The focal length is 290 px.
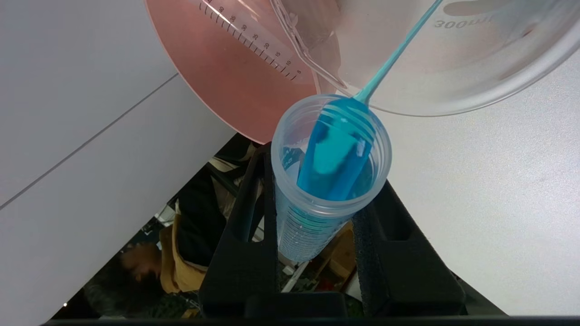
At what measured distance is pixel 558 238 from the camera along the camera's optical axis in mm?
228

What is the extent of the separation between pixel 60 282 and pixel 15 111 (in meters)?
0.393

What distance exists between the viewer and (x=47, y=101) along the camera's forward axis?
0.264 metres

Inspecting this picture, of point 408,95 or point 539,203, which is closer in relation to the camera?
point 408,95

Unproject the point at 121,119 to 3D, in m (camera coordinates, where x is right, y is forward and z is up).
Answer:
(-0.208, 0.366, 0.052)

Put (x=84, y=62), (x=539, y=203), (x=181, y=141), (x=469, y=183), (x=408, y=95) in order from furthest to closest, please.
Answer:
1. (x=181, y=141)
2. (x=84, y=62)
3. (x=469, y=183)
4. (x=539, y=203)
5. (x=408, y=95)

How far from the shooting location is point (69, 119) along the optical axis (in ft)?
0.975

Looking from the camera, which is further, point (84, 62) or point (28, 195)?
point (28, 195)

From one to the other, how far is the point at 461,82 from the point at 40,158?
373 mm

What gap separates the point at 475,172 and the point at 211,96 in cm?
23.0

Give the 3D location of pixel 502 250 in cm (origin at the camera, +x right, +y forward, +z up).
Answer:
(20.7, 27.9, -8.6)

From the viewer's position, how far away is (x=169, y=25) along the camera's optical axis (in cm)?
22.3

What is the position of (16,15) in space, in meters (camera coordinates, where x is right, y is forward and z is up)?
(-0.187, 0.202, 0.101)

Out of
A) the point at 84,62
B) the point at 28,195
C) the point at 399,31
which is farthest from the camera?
the point at 28,195

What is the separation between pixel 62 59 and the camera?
250mm

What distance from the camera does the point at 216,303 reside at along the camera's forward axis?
0.067 metres

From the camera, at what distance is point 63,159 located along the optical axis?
32.5 centimetres

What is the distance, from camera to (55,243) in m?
0.415

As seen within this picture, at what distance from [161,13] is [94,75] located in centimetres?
12.5

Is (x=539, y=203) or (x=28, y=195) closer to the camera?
(x=539, y=203)

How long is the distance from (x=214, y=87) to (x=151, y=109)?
0.192m

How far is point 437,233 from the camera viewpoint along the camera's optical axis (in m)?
0.325

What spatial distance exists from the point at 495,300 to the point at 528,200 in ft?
0.655
